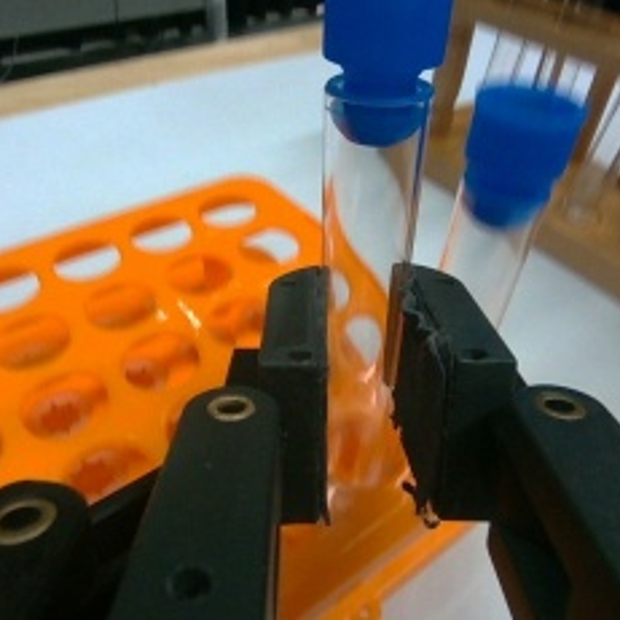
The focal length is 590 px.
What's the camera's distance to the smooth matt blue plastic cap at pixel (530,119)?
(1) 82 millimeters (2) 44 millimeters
(1)
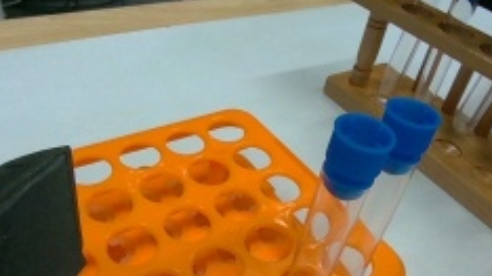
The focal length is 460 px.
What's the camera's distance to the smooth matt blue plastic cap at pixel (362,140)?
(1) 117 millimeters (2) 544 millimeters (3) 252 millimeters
(1)
